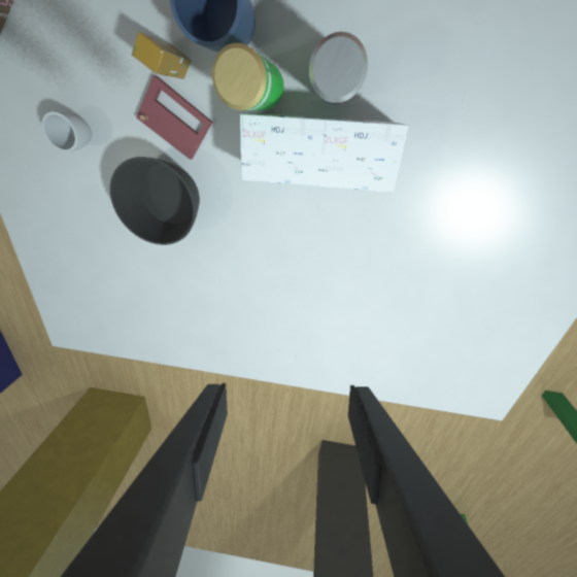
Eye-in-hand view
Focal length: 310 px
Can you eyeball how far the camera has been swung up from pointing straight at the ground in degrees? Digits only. 31
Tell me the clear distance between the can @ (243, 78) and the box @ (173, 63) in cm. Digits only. 7
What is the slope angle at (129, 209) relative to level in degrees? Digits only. 75
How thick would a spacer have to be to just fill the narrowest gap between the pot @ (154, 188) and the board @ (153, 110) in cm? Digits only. 2
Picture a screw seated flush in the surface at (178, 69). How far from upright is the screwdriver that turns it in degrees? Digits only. 90
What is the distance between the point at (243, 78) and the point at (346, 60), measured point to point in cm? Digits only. 10
